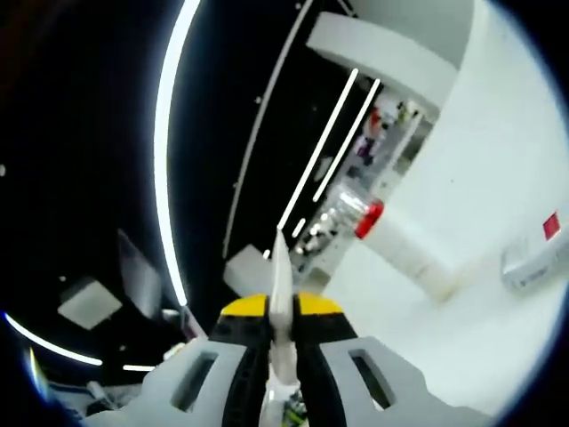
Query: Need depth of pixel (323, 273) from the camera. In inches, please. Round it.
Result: The camera is 122 in from pixel (323, 273).
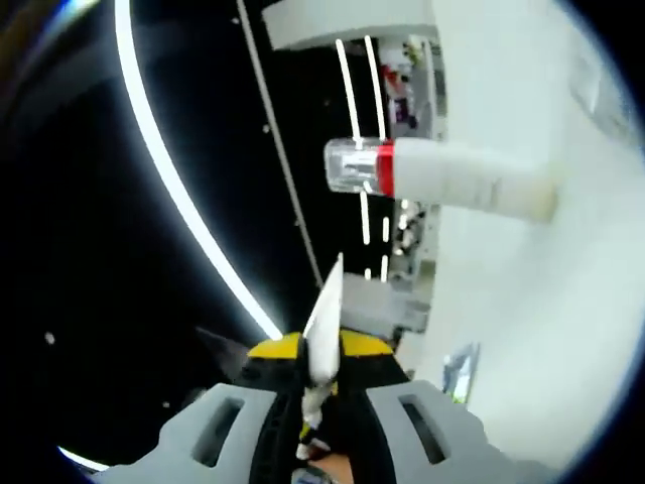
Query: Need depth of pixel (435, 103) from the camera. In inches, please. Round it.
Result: The camera is 66 in from pixel (435, 103).
